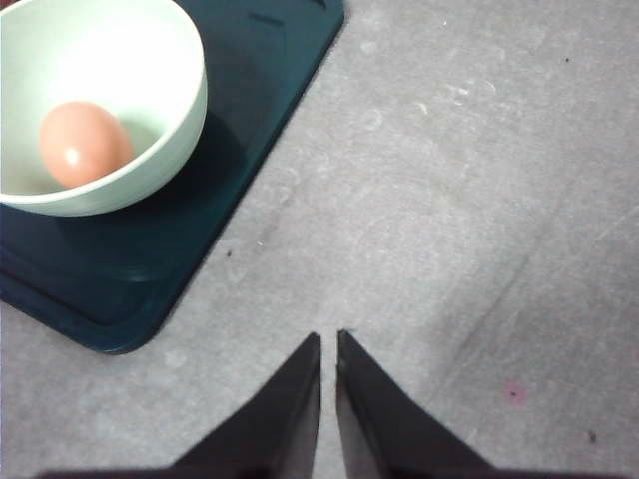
### Of the bowl seen at x=170, y=89 and the egg seen at x=85, y=144, which lies nearer to the camera?
a. the egg b. the bowl
a

### the depth at pixel x=468, y=105?
a. 19.4 centimeters b. 27.2 centimeters c. 13.9 centimeters
b

### Check if pixel x=603, y=366 is closer to camera than pixel x=359, y=142.
a. Yes b. No
a

### Camera distance of the tray seen at x=120, y=270?
a. 13.3 centimeters b. 24.1 centimeters c. 7.3 centimeters
b

### what is distance of pixel x=116, y=412 to the camera
a. 4.5 centimeters b. 47.5 centimeters c. 21.7 centimeters d. 9.9 centimeters
c

### How far away from the viewer does pixel x=328, y=359 sit?
a. 47.3 centimeters b. 216.3 centimeters c. 22.1 centimeters d. 101.2 centimeters
c

### Is pixel x=352, y=196 less than 10 centimeters out from the lens?
a. Yes b. No
b

